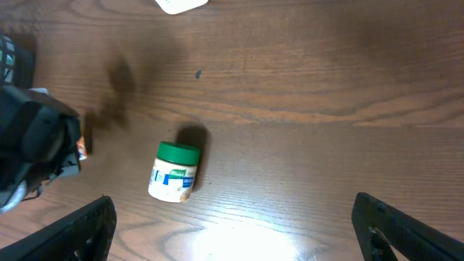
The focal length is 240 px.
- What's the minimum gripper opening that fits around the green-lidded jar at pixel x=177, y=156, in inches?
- Looks like 2.5 inches.
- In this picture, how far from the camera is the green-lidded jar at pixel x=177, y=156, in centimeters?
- The green-lidded jar at pixel x=177, y=156 sits about 35.0 centimeters away.
